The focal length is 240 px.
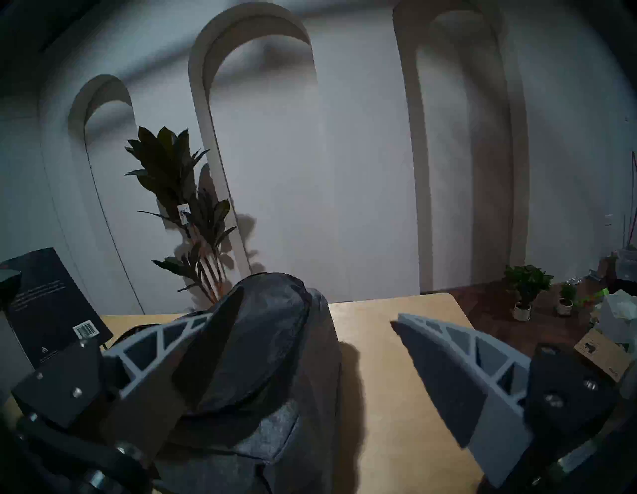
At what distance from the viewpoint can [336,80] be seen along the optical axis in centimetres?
131.6

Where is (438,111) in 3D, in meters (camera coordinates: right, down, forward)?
(0.816, -0.889, 1.474)

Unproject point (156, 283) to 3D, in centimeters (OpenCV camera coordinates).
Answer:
(-147.3, 34.5, 211.8)

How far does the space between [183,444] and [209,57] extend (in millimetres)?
2075

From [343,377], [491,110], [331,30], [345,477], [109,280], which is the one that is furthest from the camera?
[109,280]

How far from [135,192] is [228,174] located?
0.86 meters

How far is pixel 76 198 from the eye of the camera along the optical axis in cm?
171.1

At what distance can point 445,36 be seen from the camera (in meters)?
1.30

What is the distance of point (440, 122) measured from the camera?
4.902ft

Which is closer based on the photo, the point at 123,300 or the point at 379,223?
the point at 379,223

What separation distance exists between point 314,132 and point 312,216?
22.87 inches

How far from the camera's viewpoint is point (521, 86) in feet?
3.89

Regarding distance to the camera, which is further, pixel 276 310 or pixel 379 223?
pixel 379 223

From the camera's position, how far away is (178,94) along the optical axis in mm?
1402

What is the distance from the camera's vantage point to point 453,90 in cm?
141.7

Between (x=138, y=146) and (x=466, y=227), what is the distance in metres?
2.19

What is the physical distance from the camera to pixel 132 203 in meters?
1.88

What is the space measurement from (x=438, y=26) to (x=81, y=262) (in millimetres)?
3454

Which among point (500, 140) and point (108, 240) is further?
point (108, 240)

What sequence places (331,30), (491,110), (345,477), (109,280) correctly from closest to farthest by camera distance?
(345,477), (331,30), (491,110), (109,280)

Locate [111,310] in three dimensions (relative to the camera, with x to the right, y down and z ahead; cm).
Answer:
(-198.2, 62.1, 207.9)

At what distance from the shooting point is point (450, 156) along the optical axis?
5.118 ft

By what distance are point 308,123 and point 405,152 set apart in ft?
2.17
